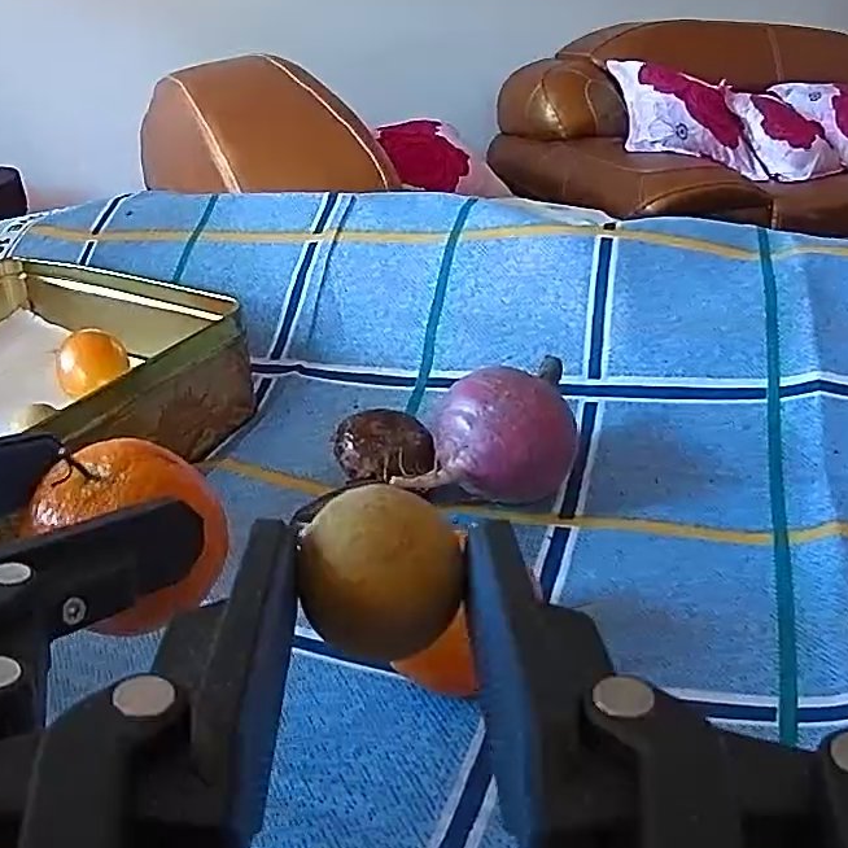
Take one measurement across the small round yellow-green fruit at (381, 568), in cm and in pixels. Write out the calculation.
Physical size ≈ 2.7 cm
Edges: (381, 484), (381, 661)
Size in the image = 661 - 484 = 177 px
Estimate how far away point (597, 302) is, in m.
0.346
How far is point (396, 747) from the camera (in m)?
0.188
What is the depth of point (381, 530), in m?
0.114
